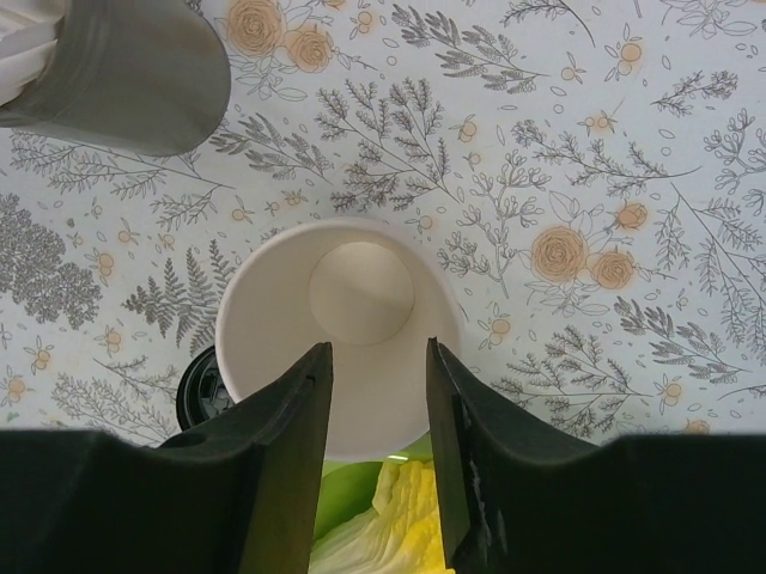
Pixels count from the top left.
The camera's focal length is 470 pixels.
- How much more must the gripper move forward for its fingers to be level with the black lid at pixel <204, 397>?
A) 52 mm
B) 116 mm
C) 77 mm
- C
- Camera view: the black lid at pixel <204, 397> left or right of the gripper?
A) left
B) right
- A
